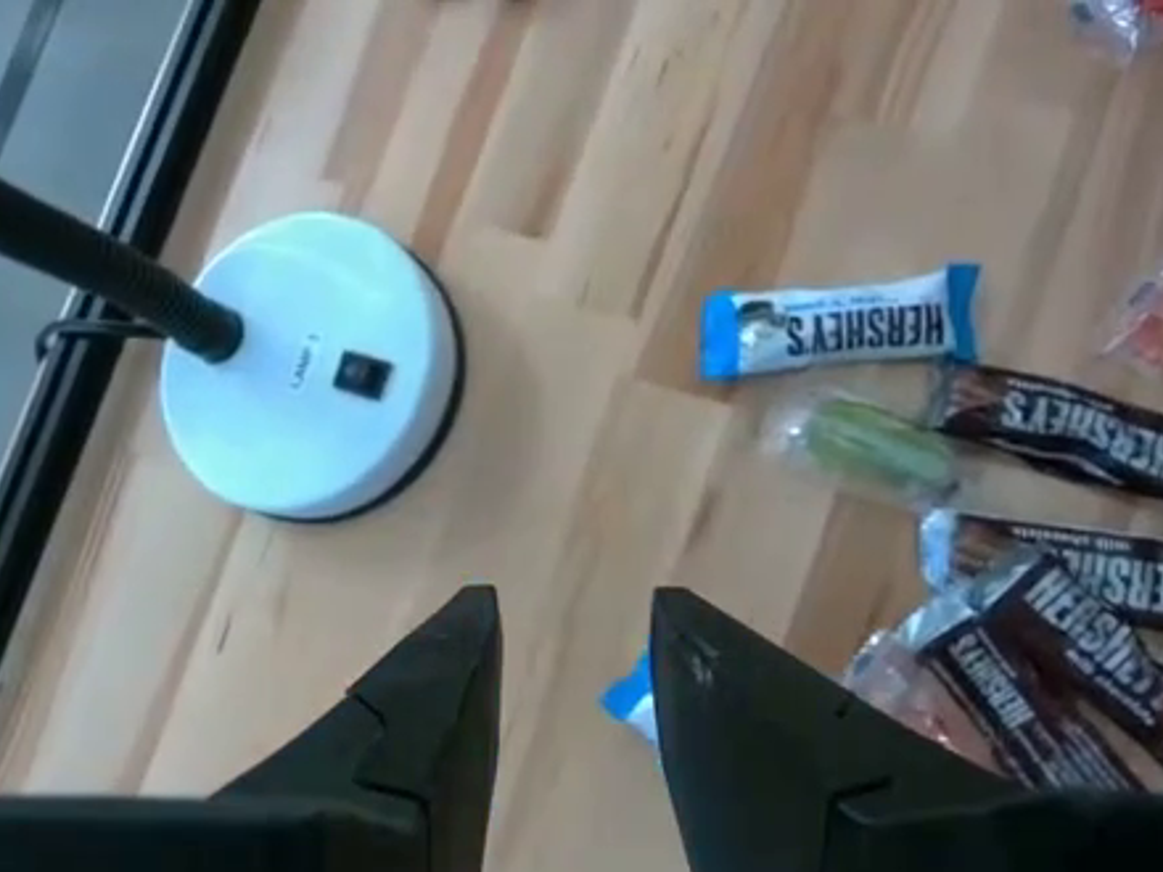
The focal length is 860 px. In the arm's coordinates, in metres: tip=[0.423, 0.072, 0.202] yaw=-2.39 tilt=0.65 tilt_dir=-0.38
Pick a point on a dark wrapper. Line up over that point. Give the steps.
Dark wrapper: at (1095, 439)
Going straight down, the gripper lands at: (720, 664)
Gap right in the image ≈ 0.122 m
Gap up in the image ≈ 0.067 m
Image right, in the arm's axes = (cos(yaw), sin(yaw)) = (cos(-2.39), sin(-2.39)) = (-0.731, -0.683)
Image up, in the arm's axes = (-sin(yaw), cos(yaw)) = (0.683, -0.731)
Move = gap right × image right + gap up × image up = 0.122 × (-0.731, -0.683) + 0.067 × (0.683, -0.731) = (-0.043, -0.132) m
Target = tip + move = (0.423, 0.072) + (-0.043, -0.132) = (0.380, -0.060) m
Distance to move = √((-0.043)² + (-0.132)²) = 0.139 m
Lined up before the move (within 0.02 m)? 0.139 ≥ 0.02, so no
